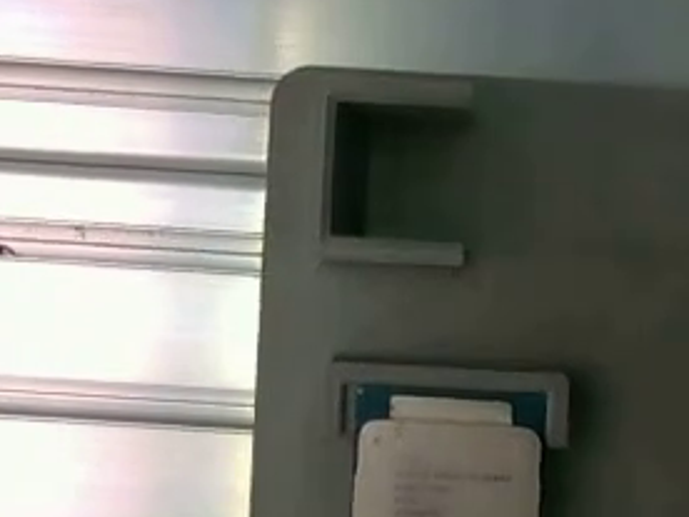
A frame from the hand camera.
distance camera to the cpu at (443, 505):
22.7 cm
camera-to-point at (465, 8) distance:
24.6 cm
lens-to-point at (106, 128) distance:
25.5 cm
